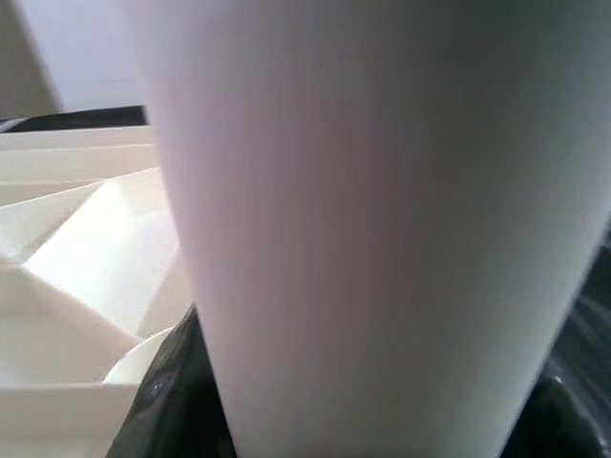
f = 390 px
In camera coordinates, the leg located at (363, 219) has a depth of 0.05 m.
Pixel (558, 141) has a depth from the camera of 0.05 m.
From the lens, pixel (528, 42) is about 0.04 m away.
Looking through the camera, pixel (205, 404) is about 0.06 m away.
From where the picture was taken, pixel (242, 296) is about 0.06 m away.
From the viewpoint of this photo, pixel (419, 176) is 0.05 m away.
